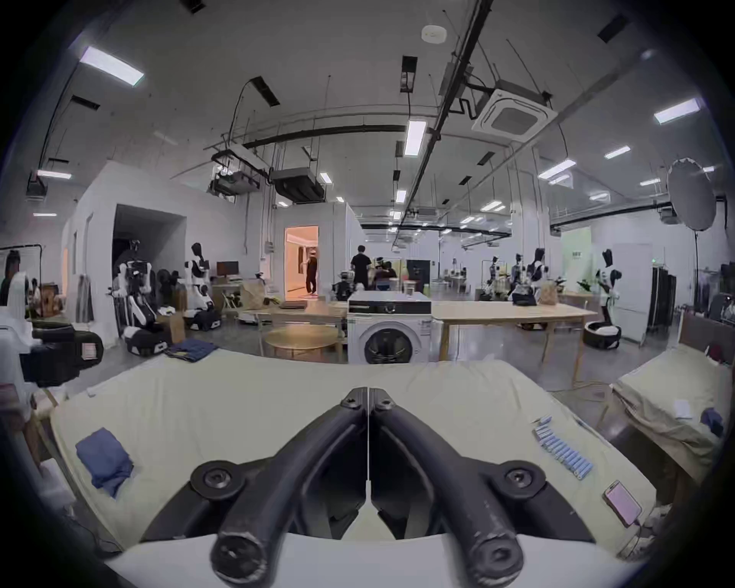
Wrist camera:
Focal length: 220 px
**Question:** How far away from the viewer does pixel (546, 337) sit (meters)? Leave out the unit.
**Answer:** 2.02

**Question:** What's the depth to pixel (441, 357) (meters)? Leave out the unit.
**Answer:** 1.52

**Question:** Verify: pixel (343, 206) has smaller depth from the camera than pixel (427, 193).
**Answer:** yes

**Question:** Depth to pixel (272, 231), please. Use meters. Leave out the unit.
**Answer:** 6.28

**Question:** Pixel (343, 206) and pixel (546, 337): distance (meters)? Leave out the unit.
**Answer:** 6.09

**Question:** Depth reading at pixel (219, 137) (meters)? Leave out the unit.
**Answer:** 3.59

